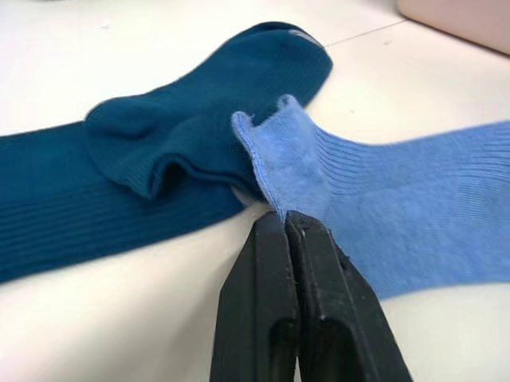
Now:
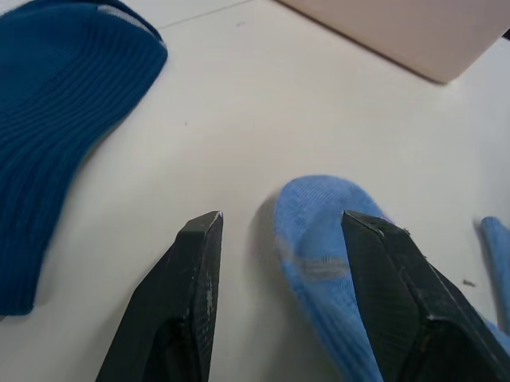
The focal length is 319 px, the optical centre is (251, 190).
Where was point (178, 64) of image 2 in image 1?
[341, 70]
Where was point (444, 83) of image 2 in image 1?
out of view
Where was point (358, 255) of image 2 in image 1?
on the gripper
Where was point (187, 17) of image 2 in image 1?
[343, 38]
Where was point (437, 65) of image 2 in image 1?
out of view
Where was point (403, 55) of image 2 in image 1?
out of view
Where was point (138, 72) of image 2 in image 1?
[314, 75]
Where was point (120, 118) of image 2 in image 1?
[307, 103]
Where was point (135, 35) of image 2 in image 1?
[312, 49]
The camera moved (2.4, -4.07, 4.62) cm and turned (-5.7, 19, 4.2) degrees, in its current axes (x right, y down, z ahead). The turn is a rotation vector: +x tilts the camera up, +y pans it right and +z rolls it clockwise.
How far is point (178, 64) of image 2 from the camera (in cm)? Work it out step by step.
Match in image 1: (341, 70)
Lens distortion: small
Without the rotation = (341, 70) rotated by (5.7, -19, -4.2) degrees = (224, 34)
Shift in x = 224 - 178 = 46 px
Pixels from centre = 224 - 251 = -27 px
Depth = (focal length × move right - pixels from centre × move ahead) / shift = (319 × 2.4 - (-27) × 4.62) / 46 = (765.6 - (-124.74)) / 46 = 890.34 / 46 = 19.4 cm
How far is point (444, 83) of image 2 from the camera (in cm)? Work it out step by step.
Match in image 1: out of view, so can't triangulate
Estimated depth ≈ 29.8 cm
